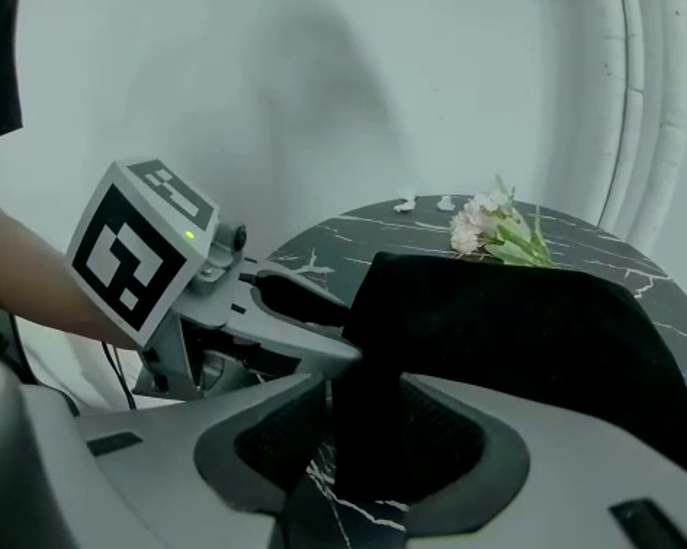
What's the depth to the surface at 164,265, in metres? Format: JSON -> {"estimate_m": 0.08}
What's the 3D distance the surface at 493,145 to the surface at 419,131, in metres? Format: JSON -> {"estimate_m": 0.29}
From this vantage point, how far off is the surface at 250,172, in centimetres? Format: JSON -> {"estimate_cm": 45}
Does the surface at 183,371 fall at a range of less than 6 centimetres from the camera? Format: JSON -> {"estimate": false}
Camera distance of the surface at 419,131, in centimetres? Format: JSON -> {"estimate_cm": 49}
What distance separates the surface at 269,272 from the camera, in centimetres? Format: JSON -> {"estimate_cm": 18}
